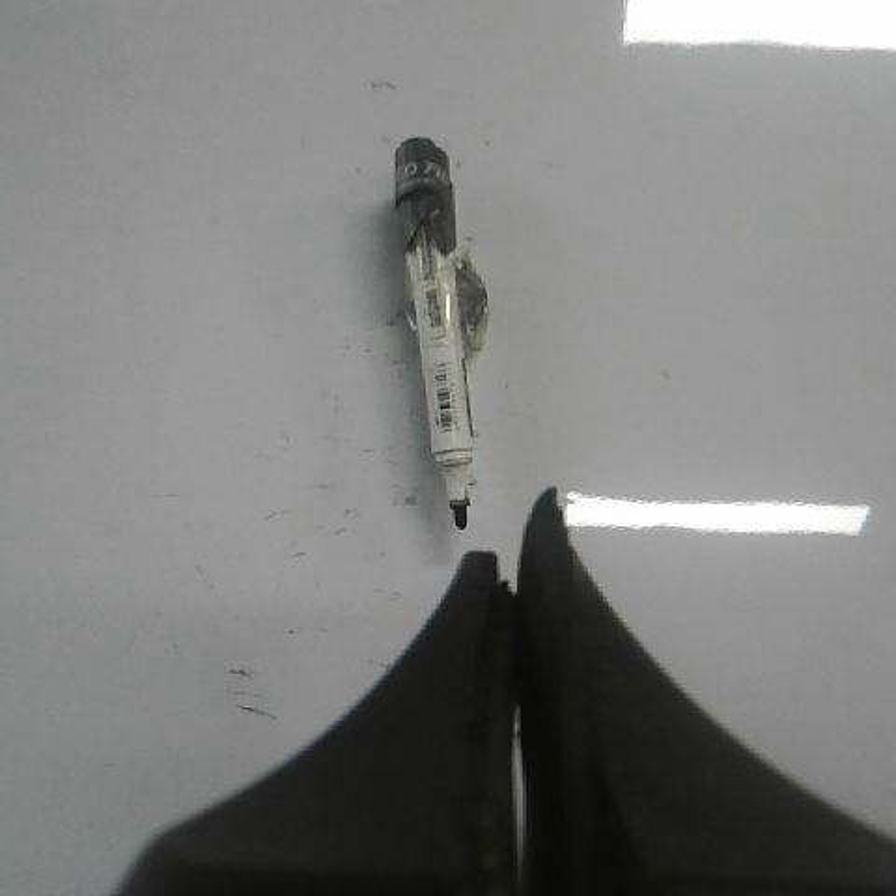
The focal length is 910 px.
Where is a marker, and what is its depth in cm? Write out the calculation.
Position in the image: (445, 290)
Opposite edges: (429, 140), (468, 512)
Size in pixels = √((468 - 429)² + (512 - 140)²) = 374 px
Actual size ≈ 13.0 cm
Distance from the camera = focal length × actual size / size in pixels = 910 × 13.0 / 374 = 31.6 cm
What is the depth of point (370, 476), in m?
0.33
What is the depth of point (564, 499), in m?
0.33
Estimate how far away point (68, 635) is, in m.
0.32
